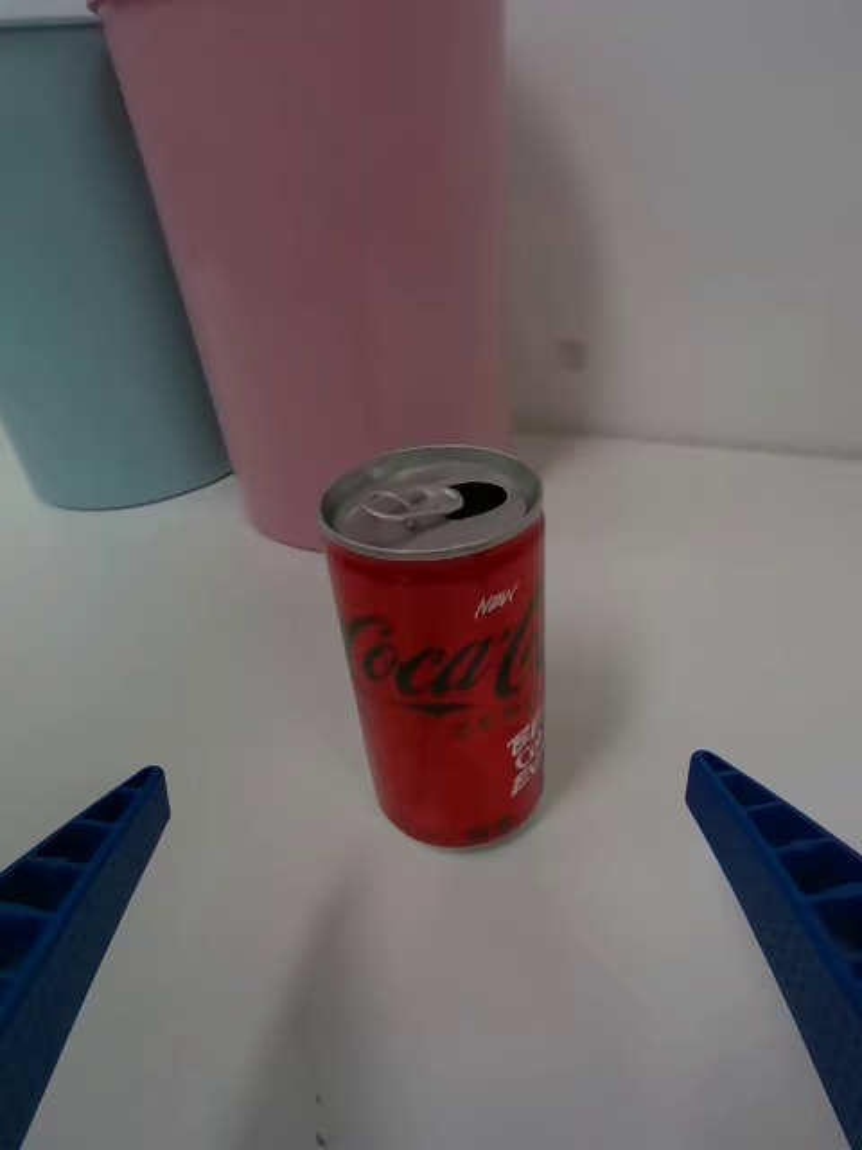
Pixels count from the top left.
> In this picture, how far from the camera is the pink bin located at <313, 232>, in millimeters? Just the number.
263
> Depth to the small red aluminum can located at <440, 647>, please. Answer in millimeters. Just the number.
155
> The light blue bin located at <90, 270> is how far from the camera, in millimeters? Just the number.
338
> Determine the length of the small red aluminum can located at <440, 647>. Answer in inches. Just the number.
4.3
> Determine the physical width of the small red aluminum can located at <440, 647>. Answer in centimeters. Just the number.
4.8
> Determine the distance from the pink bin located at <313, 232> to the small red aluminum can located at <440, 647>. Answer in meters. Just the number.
0.187
